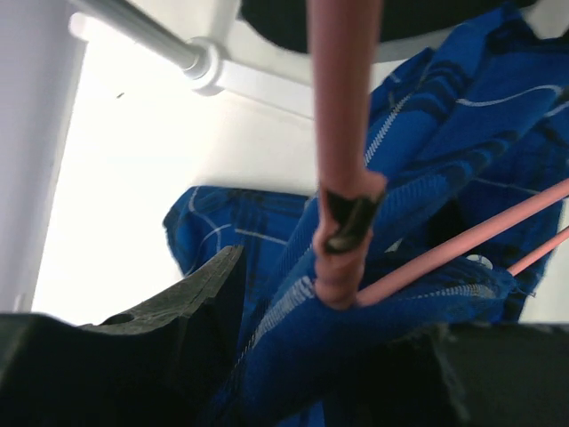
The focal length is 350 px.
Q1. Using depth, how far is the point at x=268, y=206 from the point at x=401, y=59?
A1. 7.5in

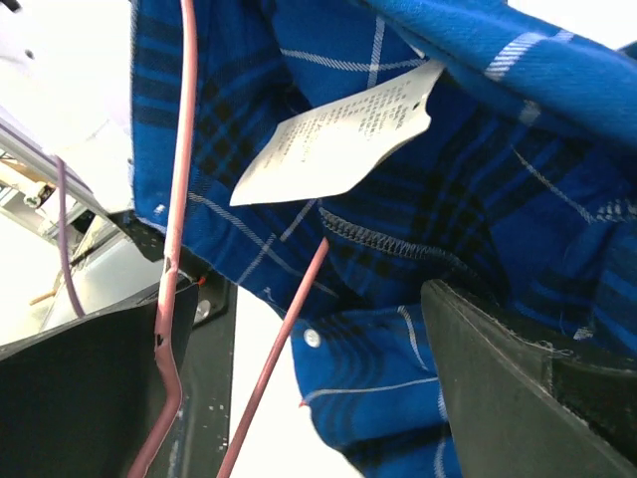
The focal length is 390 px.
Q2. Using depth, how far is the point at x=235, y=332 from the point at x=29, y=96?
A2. 11.4in

